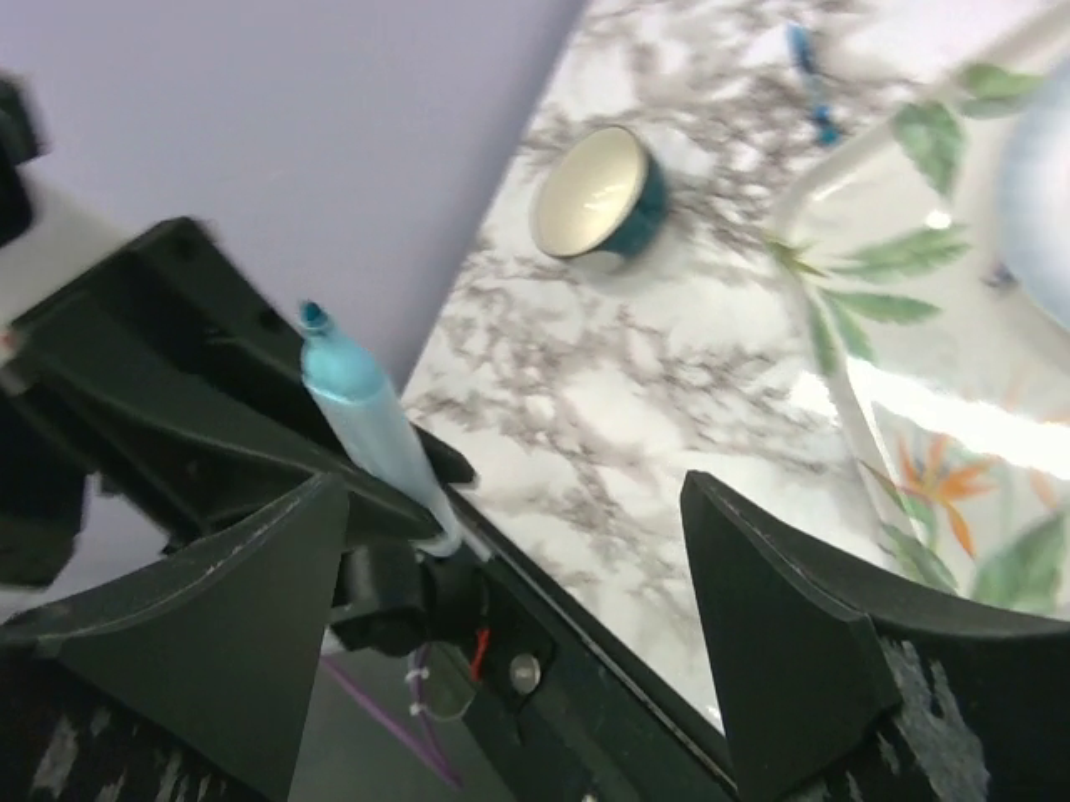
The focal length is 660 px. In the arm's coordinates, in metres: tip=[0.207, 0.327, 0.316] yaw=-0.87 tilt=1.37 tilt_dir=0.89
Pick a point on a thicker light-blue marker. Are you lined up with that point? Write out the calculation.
Thicker light-blue marker: at (371, 431)
Where the gripper would land if lowered vertically: (909, 605)
Offset right in the picture ~ -0.033 m
Offset up in the picture ~ 0.019 m
Picture right, in the arm's axes = (cos(yaw), sin(yaw)) = (cos(-0.87), sin(-0.87)) = (0.645, -0.764)
Picture up, in the arm's axes = (-sin(yaw), cos(yaw)) = (0.764, 0.645)
Move = offset right * picture right + offset up * picture up = -0.033 * (0.645, -0.764) + 0.019 * (0.764, 0.645) = (-0.007, 0.037) m
Target = tip + move = (0.207, 0.327) + (-0.007, 0.037) = (0.200, 0.364) m
Length of the move = sqrt((-0.007)**2 + 0.037**2) = 0.038 m
Lined up (within 0.02 m)? 0.038 >= 0.02, so no
